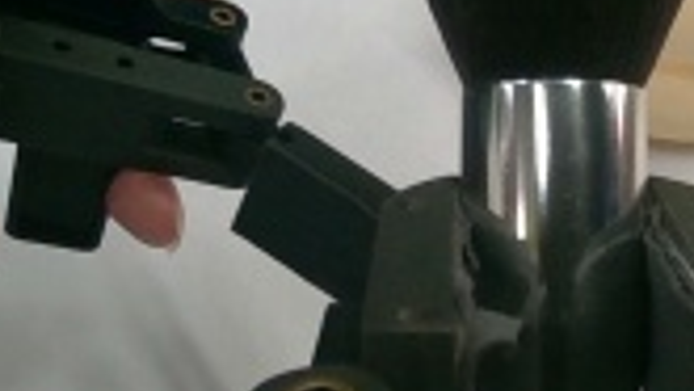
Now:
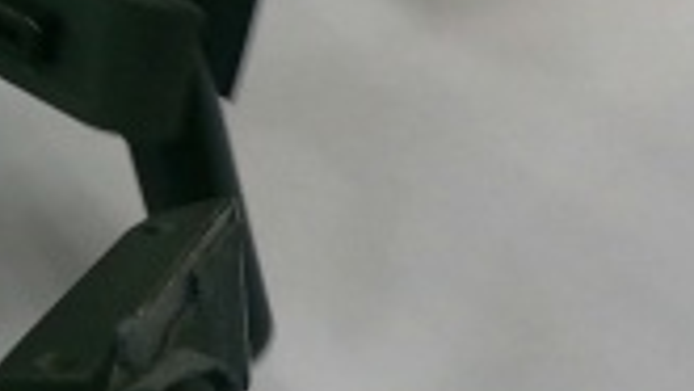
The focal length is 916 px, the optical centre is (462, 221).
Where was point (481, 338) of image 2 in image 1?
out of view
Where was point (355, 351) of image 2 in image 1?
out of view
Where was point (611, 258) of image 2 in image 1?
out of view
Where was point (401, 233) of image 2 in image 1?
out of view
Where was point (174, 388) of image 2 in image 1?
on the gripper
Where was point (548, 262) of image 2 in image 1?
out of view
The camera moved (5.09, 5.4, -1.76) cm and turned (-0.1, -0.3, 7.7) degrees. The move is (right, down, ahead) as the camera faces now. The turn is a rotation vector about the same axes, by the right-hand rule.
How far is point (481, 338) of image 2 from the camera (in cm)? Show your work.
In image 1: out of view, so can't triangulate
Estimated depth: about 22.4 cm
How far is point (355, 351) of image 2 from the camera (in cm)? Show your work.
In image 1: out of view, so can't triangulate
Estimated depth: about 22.7 cm
